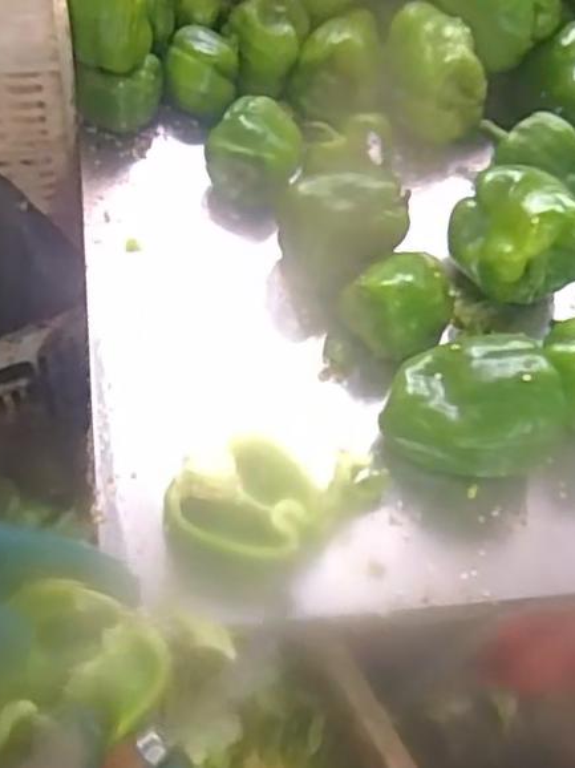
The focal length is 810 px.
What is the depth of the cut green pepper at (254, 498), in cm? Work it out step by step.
Edges: (164, 498), (324, 498)
Physical size: about 10.3 cm
Size in the image = 324 - 164 = 160 px
Distance = focal length * physical size / size in the image = 810 * 10.3 / 160 = 52.1 cm
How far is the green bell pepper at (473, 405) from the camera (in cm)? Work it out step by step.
Edges: (379, 415), (568, 415)
Physical size: about 12.9 cm
Size in the image = 568 - 379 = 189 px
Distance = focal length * physical size / size in the image = 810 * 12.9 / 189 = 55.3 cm
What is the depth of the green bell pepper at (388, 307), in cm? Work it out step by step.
Edges: (337, 307), (454, 307)
Physical size: about 8.7 cm
Size in the image = 454 - 337 = 117 px
Distance = focal length * physical size / size in the image = 810 * 8.7 / 117 = 60.2 cm
